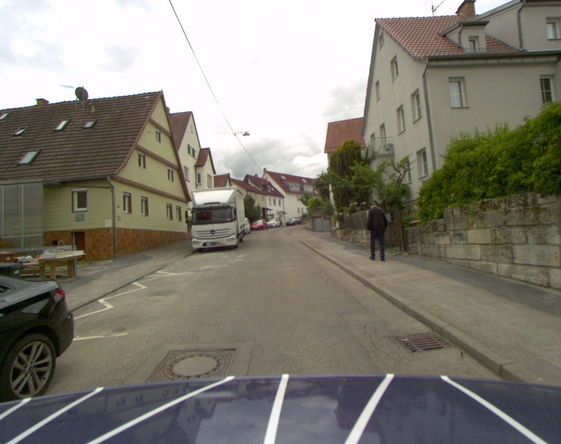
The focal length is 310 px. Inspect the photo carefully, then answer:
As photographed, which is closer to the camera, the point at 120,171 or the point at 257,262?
the point at 257,262

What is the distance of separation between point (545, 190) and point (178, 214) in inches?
897

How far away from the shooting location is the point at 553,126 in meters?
4.22

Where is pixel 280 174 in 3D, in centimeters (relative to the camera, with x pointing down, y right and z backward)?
(-1119, 14, -7317)

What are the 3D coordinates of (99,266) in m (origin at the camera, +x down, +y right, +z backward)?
(1.95, -7.89, -13.67)

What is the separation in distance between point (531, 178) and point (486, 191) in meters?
1.53

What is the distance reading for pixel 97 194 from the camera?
1580 centimetres

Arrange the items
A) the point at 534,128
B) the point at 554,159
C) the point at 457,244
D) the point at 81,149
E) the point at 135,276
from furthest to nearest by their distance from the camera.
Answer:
the point at 81,149
the point at 135,276
the point at 457,244
the point at 534,128
the point at 554,159

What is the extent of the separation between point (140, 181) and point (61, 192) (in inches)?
154

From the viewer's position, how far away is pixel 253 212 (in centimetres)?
4654

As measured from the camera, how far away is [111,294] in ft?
26.1

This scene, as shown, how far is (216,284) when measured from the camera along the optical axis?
838 centimetres

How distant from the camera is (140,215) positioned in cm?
1834

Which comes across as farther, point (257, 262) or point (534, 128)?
point (257, 262)

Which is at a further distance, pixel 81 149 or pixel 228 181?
pixel 228 181

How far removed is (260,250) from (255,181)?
143ft

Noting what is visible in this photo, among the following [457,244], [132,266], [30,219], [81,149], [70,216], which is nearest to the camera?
[457,244]

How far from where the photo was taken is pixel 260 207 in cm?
5455

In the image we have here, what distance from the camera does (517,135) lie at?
16.7 feet

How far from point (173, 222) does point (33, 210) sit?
28.6ft

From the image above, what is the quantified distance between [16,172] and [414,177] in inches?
826

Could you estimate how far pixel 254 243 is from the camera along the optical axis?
20164 mm

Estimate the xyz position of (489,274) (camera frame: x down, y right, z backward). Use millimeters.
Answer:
(1007, 4043, -5904)
